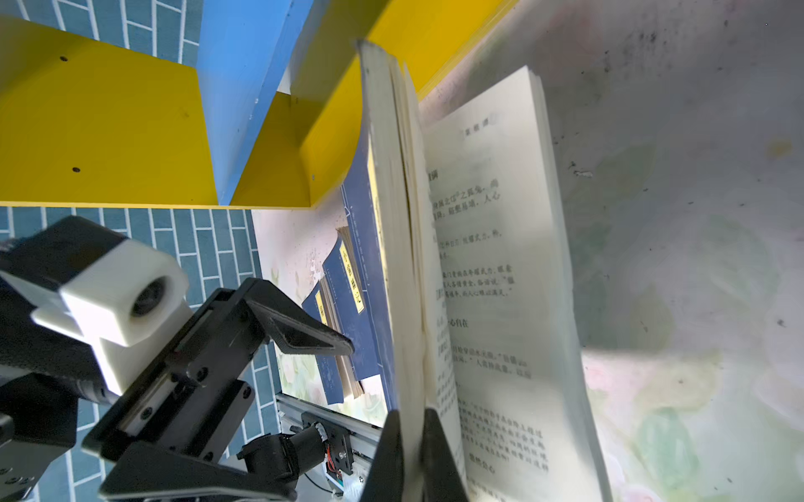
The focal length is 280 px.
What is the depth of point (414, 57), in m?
0.28
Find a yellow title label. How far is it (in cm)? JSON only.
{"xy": [344, 255], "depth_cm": 39.3}
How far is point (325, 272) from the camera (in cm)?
46.6
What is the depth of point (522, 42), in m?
0.21
